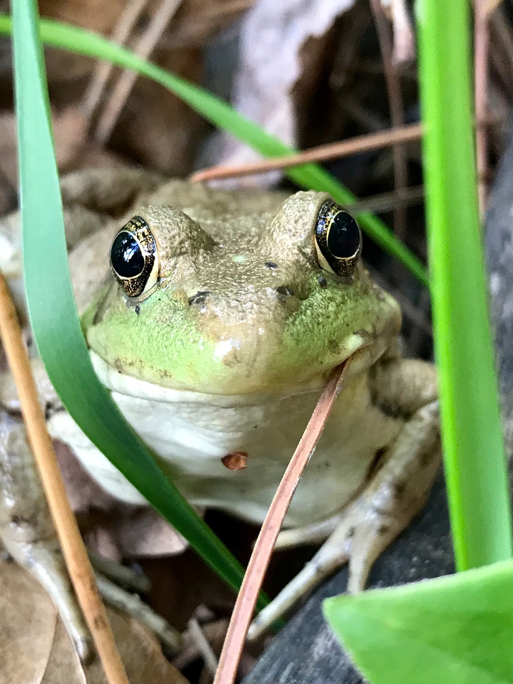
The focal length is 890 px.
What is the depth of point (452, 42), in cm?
6.0
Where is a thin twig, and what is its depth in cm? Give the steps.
Pixel: (316, 154)
Opposite edges: (191, 179), (420, 130)
Size in pixels = √((420 - 191)² + (179 - 130)²) = 234 px
Actual size ≈ 2.6 cm
Distance from the camera = focal length · actual size / size in pixels = 890 · 2.6 / 234 = 9.9 cm
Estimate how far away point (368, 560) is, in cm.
7.4
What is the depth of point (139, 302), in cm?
6.9
